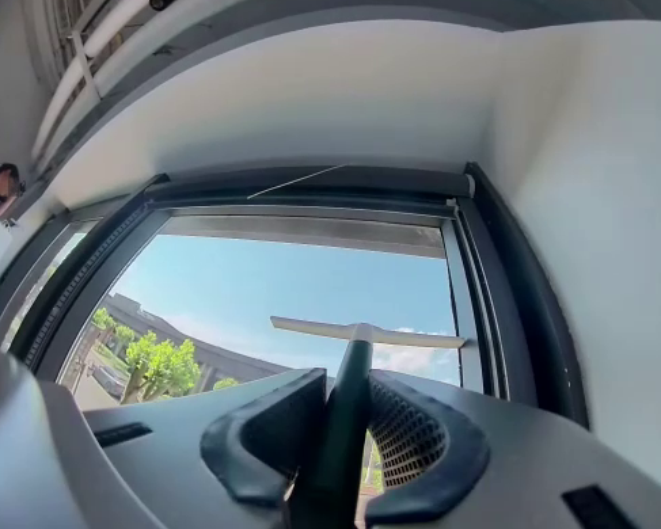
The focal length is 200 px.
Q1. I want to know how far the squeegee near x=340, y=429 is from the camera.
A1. 7.9 cm

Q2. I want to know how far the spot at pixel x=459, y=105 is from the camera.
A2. 28.1 cm

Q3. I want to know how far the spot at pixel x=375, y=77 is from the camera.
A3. 29.2 cm

